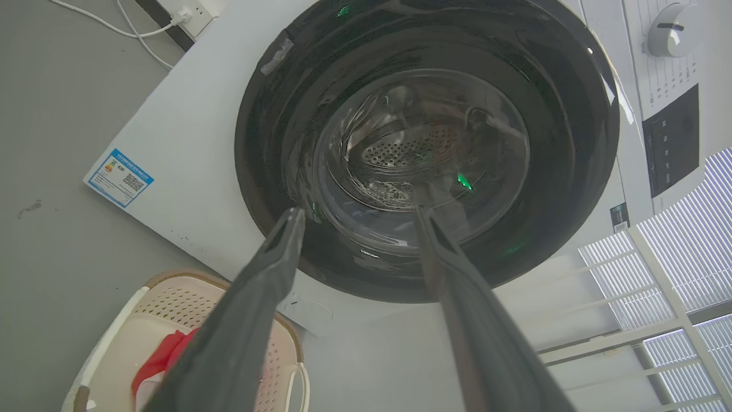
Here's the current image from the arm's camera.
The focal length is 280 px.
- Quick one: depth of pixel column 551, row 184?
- That's 15.2 inches.
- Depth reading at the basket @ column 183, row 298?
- Somewhere near 18.0 inches.
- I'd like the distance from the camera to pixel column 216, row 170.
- Close to 16.8 inches.
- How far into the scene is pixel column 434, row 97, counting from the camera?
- 14.7 inches.
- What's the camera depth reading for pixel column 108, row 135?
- Approximately 22.0 inches.
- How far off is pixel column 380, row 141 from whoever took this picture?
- The camera is 17.1 inches from pixel column 380, row 141.
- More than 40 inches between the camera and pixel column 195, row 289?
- no
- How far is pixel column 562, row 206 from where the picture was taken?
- Depth: 15.5 inches.
